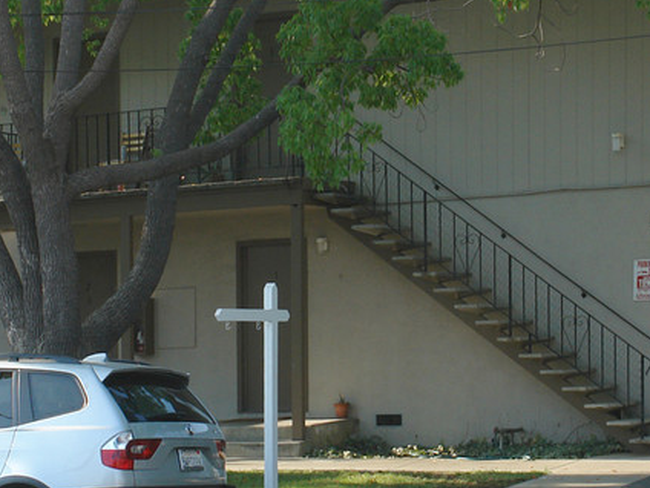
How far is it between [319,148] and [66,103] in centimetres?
287

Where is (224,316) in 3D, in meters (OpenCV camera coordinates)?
(-0.79, 0.57, 12.63)

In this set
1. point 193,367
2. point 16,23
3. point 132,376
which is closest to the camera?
point 132,376

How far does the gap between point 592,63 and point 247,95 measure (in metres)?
4.41

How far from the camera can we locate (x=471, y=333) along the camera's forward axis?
19.7 meters

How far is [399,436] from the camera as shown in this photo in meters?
20.2

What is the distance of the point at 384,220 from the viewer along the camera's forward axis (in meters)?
20.3

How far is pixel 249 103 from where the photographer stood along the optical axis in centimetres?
1787

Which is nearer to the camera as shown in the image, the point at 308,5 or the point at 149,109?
the point at 308,5

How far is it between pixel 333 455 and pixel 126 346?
4.16 m

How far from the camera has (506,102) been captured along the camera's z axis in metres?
19.9

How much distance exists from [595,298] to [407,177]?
2.98 metres

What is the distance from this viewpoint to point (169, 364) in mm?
22001

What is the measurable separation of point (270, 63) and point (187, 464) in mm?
11414

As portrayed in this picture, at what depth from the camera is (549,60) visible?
19.6m

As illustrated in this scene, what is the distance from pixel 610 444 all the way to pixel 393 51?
6356 millimetres

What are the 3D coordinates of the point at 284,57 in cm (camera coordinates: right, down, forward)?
(-38, -174, 1478)

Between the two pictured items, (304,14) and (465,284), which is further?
(465,284)

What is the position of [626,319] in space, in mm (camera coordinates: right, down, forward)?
(3588, 901, 18980)

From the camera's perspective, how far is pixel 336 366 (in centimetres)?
2077

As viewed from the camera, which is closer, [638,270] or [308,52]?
[308,52]

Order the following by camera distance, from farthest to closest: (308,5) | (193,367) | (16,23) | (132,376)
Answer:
(193,367) > (16,23) > (308,5) > (132,376)

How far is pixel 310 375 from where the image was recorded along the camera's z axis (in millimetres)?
21031
